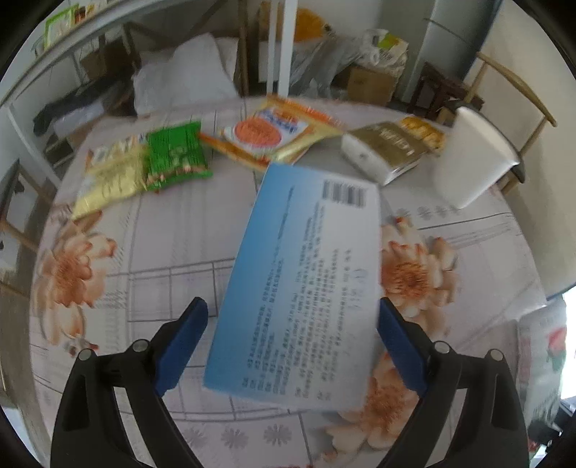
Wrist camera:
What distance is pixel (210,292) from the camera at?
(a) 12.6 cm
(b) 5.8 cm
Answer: (a) 12.6 cm
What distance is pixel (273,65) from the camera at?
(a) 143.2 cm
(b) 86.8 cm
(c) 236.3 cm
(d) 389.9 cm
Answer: (b) 86.8 cm
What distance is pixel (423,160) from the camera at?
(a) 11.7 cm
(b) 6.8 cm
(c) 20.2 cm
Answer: (c) 20.2 cm
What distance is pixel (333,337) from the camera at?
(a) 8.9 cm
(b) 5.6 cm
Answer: (a) 8.9 cm
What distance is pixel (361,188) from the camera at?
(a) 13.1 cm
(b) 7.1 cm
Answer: (a) 13.1 cm
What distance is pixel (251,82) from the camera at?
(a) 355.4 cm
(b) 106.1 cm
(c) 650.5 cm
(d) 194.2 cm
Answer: (b) 106.1 cm
